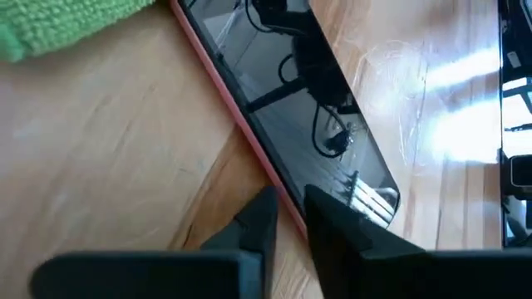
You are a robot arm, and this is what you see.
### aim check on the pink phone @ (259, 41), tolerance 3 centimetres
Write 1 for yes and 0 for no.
0

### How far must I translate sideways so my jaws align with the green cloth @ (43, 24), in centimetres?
left: 6.6

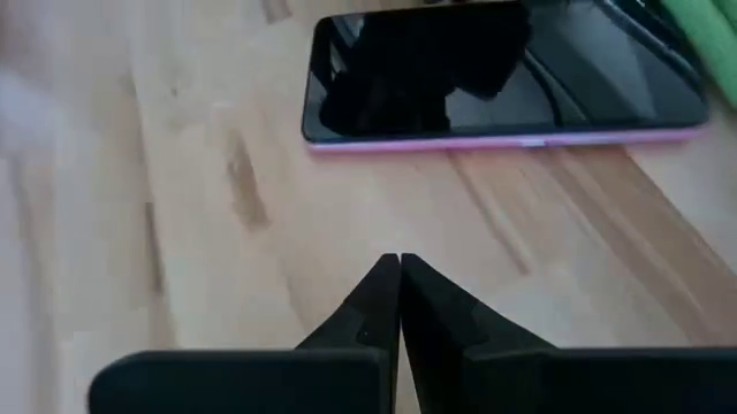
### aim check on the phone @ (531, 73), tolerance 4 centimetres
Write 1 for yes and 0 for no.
0

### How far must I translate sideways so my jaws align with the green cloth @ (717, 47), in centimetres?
right: 12.0

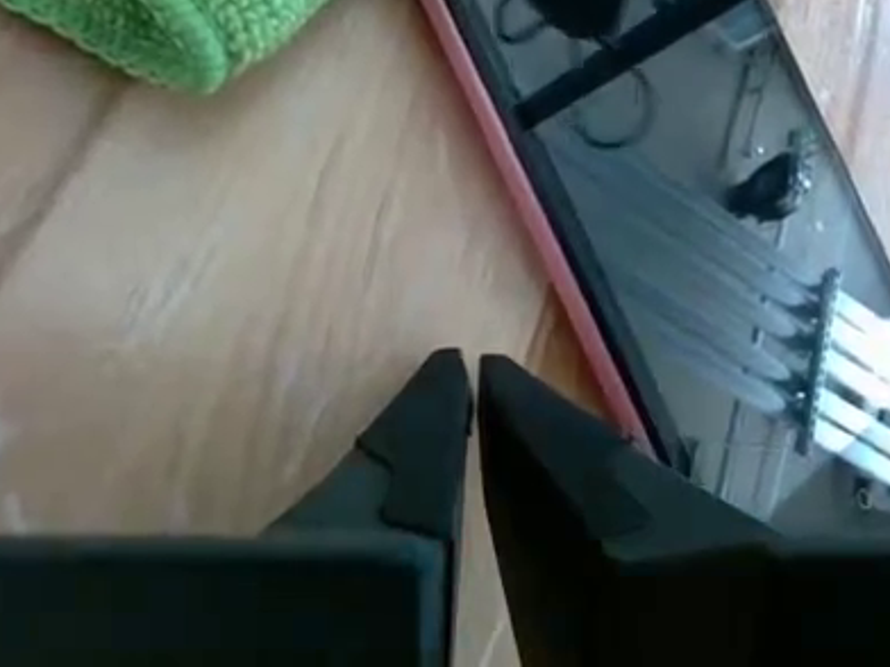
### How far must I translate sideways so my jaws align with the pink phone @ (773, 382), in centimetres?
right: 5.4

